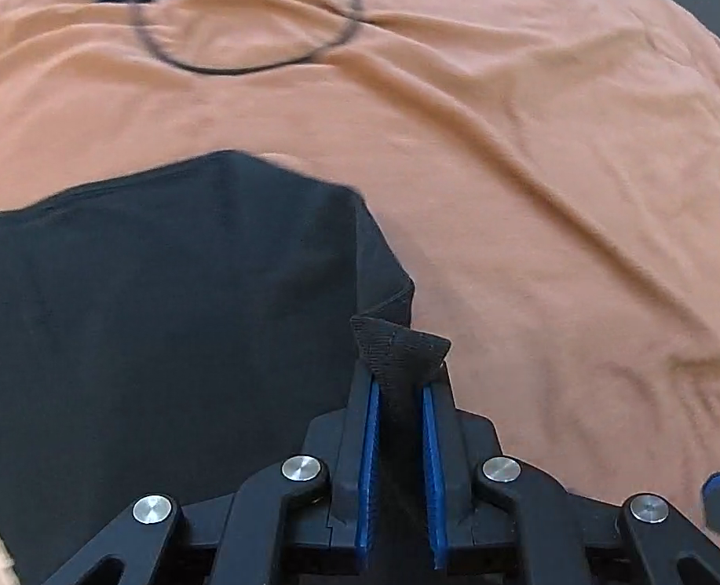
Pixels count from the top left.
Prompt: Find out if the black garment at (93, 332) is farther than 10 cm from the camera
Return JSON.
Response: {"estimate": true}

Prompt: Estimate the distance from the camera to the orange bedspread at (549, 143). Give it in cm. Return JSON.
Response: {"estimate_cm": 25.2}

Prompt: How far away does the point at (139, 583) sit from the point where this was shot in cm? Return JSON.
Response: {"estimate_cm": 5.4}

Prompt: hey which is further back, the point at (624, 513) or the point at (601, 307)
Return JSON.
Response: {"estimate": "point at (601, 307)"}

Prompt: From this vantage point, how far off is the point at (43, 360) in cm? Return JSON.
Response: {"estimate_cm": 19.4}

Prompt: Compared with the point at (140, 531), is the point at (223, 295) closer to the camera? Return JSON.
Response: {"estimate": false}

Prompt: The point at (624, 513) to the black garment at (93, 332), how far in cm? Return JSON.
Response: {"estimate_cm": 21.7}

